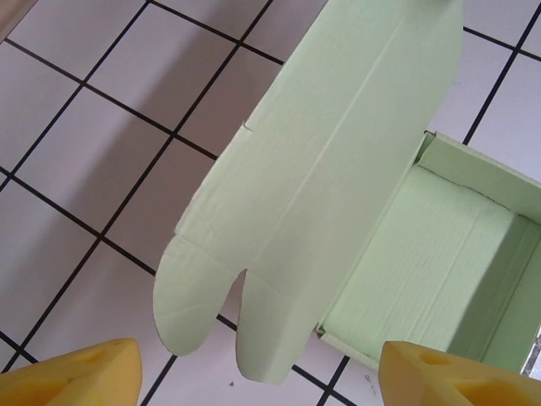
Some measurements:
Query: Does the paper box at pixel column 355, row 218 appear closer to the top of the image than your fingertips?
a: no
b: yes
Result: b
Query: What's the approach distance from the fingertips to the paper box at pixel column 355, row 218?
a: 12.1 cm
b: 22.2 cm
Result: a
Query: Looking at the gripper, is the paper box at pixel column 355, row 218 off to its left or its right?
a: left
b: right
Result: b
